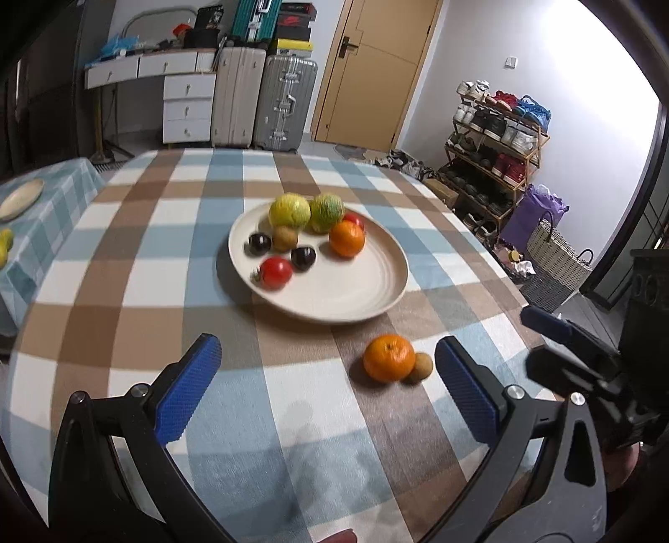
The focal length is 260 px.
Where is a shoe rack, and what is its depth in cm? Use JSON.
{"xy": [498, 138], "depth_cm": 138.1}
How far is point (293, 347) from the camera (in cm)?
23.7
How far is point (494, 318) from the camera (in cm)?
33.9
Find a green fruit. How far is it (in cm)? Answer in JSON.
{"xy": [326, 211], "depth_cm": 35.4}
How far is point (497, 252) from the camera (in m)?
0.92
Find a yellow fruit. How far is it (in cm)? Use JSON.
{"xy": [289, 209], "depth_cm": 32.4}
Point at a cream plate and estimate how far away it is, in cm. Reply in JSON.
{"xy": [368, 288], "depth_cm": 31.8}
